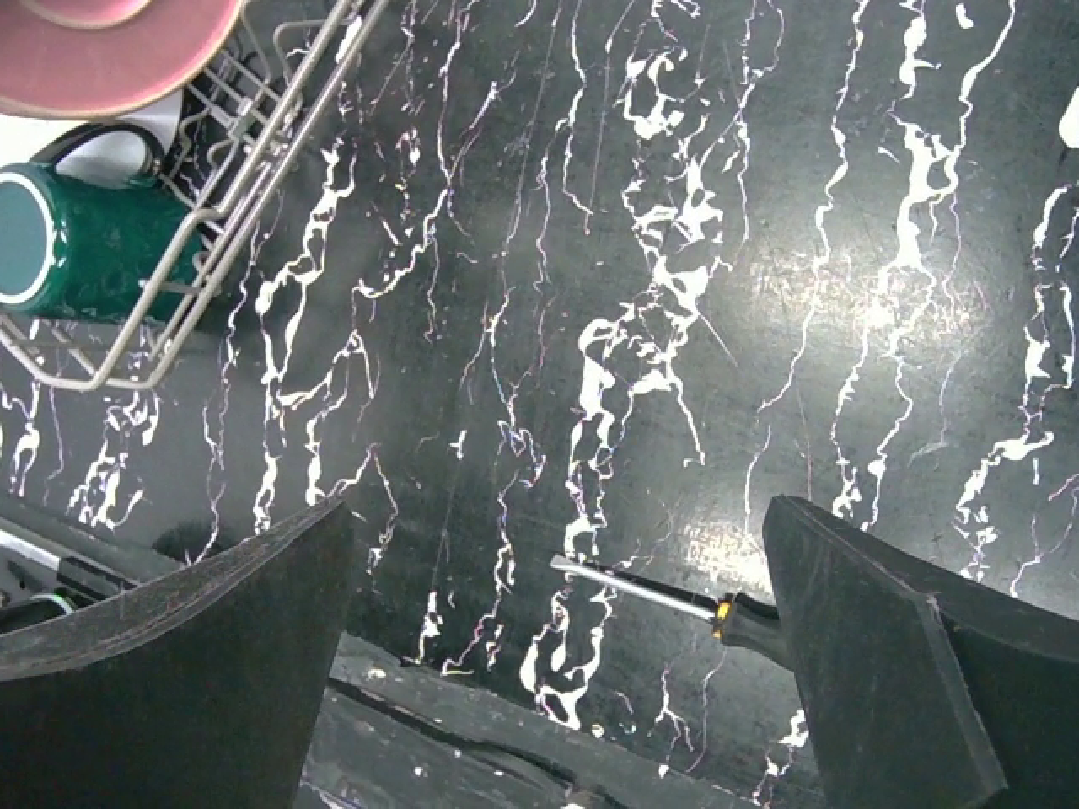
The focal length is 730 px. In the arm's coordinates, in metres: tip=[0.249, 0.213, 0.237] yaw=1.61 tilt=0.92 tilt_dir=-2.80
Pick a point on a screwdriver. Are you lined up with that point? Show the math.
Screwdriver: at (740, 619)
Going straight down, the gripper lands at: (717, 443)
Offset right in the picture ≈ 0.013 m
Offset up in the picture ≈ -0.081 m
Picture right, in the arm's axes = (cos(yaw), sin(yaw)) = (cos(1.61), sin(1.61)) = (-0.039, 0.999)
Picture up, in the arm's axes = (-sin(yaw), cos(yaw)) = (-0.999, -0.039)
Move = offset right · picture right + offset up · picture up = 0.013 · (-0.039, 0.999) + (-0.081) · (-0.999, -0.039) = (0.080, 0.016) m
New position = tip + move = (0.249, 0.213) + (0.080, 0.016) = (0.329, 0.229) m
Length of the move = √(0.080² + 0.016²) = 0.082 m
Lined up (within 0.02 m)? 0.082 ≥ 0.02, so no
